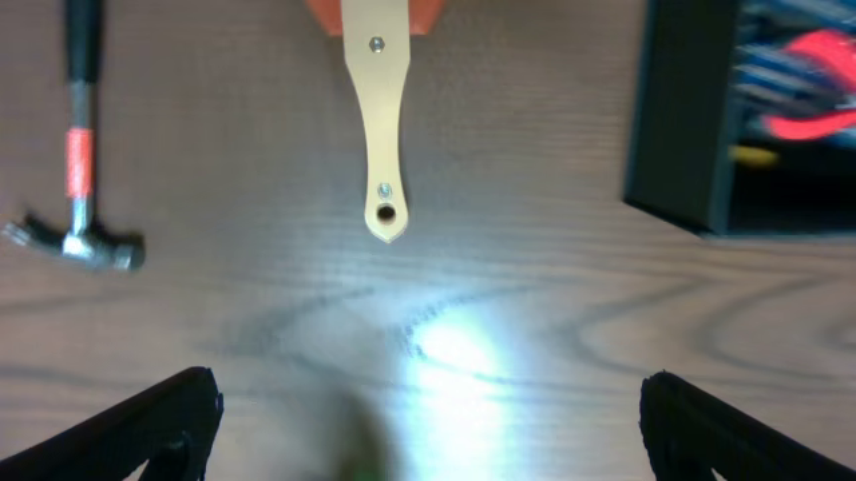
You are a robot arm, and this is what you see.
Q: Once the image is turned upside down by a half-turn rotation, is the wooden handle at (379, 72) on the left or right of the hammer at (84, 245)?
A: left
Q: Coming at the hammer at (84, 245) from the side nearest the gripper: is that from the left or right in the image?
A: right
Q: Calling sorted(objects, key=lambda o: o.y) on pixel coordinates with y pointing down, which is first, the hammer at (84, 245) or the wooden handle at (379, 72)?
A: the wooden handle
